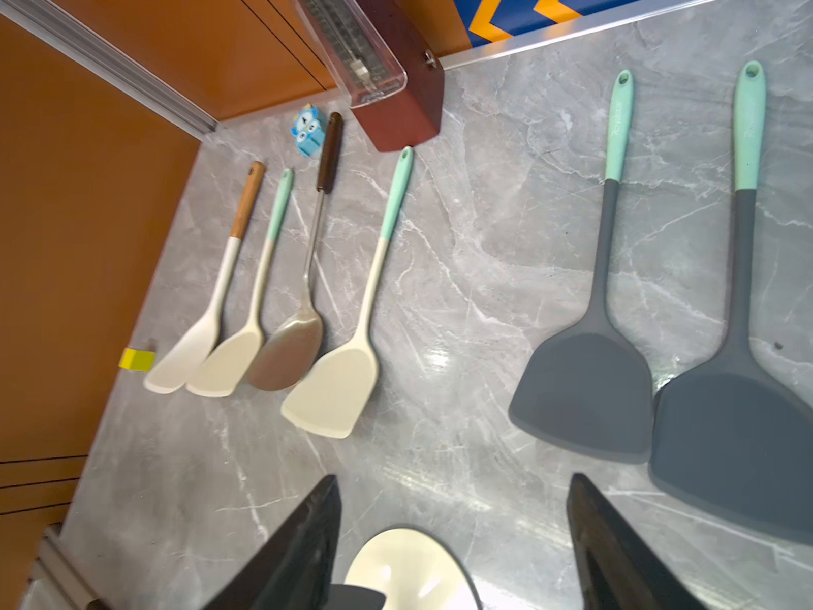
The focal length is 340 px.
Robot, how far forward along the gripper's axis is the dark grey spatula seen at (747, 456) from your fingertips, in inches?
3 in.
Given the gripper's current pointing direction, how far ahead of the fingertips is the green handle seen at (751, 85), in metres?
0.25 m.
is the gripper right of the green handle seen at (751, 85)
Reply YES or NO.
NO.
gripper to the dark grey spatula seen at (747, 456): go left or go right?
Right.
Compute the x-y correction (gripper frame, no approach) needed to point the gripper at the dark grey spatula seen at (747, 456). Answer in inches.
7 in to the right, 3 in down.
